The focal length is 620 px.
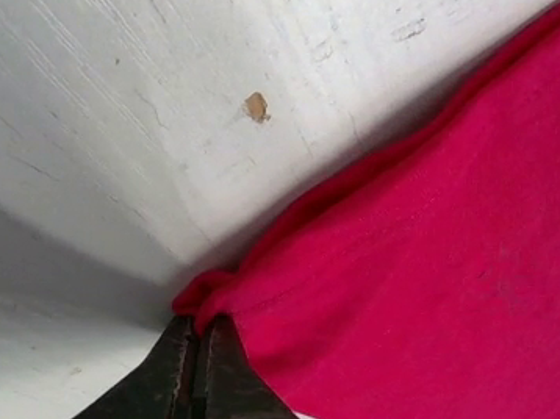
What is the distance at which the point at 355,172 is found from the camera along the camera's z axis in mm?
126

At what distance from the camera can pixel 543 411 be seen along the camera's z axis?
0.41 m

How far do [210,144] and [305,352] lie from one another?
9.0 cm

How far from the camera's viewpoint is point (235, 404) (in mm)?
87

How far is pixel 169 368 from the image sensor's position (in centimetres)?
10.2

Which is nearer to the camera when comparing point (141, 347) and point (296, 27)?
point (296, 27)

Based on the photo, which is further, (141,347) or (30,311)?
(141,347)

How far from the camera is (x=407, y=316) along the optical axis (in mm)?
194

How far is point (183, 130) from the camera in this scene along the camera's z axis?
10.1cm

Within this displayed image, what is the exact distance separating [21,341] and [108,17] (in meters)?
0.07

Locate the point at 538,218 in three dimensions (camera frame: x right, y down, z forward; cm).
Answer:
(7.3, 0.3, 18.0)

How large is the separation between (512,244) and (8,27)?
154 millimetres

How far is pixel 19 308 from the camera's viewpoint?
115 millimetres

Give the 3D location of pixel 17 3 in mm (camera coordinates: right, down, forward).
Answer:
(-32, -25, 74)

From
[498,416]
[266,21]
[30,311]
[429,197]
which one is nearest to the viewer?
[266,21]

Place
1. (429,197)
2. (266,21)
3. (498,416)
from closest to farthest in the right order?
(266,21) < (429,197) < (498,416)

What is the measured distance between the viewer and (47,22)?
0.255 ft

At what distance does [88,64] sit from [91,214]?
3.0cm

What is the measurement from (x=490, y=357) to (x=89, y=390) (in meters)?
0.18

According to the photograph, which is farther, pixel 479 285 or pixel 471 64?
pixel 479 285

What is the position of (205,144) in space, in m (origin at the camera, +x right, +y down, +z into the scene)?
(-0.013, -0.011, 0.106)

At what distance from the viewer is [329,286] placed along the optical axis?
0.15 m

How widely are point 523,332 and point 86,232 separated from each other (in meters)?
0.21
